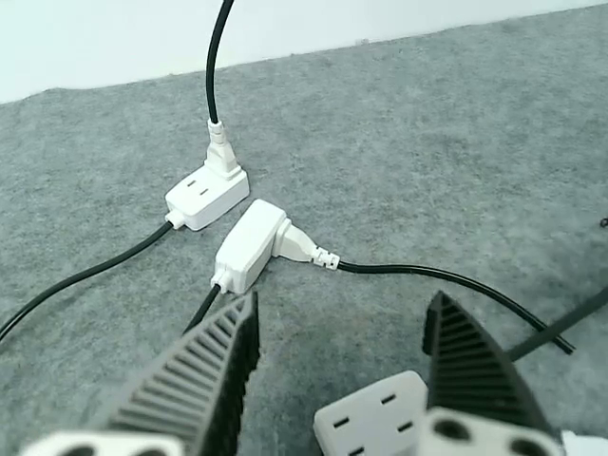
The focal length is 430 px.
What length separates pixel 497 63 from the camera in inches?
16.04

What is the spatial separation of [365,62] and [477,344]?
0.376 metres

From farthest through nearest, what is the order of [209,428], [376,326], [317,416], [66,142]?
1. [66,142]
2. [376,326]
3. [317,416]
4. [209,428]

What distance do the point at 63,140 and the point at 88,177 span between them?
6.0 centimetres

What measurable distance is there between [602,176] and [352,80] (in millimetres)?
214

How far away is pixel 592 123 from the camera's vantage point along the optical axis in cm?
33.5

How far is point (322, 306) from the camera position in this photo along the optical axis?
0.229 meters

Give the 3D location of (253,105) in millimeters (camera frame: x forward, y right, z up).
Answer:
(373, -42, 107)

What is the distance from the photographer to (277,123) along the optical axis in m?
0.352

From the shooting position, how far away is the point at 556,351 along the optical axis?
20.8cm

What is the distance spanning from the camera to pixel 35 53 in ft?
1.235

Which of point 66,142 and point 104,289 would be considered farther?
point 66,142

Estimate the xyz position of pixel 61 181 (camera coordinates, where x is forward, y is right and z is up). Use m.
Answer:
(0.310, -0.174, 0.034)

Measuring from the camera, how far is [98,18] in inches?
14.64

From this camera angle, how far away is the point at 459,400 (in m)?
0.081

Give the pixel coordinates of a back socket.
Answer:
(203, 194)

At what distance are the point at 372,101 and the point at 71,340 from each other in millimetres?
288

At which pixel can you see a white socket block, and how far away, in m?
(372,426), 0.168 m
